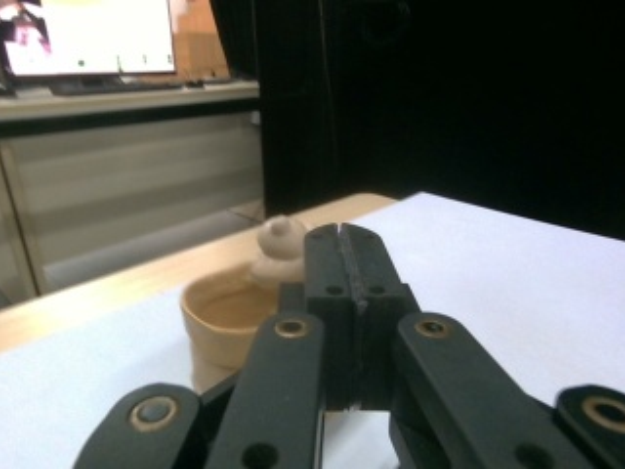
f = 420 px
1. In terms of depth, which comes first from the camera: the surface at x=352, y=391 or the surface at x=163, y=104?
surface at x=352, y=391
2. How far into the scene is the surface at x=346, y=180, counting from the camera? [inches] Digits only.
58
3. please estimate depth for the surface at x=6, y=303
[inches] Digits only.
58
4. how far away is the surface at x=549, y=192 from the camera in this shot
[inches] Digits only.
37
5. Between the surface at x=563, y=102 and the surface at x=163, y=104, what's the distance? [inches] Digits only.
36
6. Find the depth of the surface at x=563, y=102. [inches] Digits only.
35
7. I need the actual distance from the surface at x=6, y=303 to the surface at x=458, y=430, not the on-screen one. [inches] Digits only.
71
8. What depth would a depth sensor at the camera report for the surface at x=458, y=430? [inches] Digits only.
2
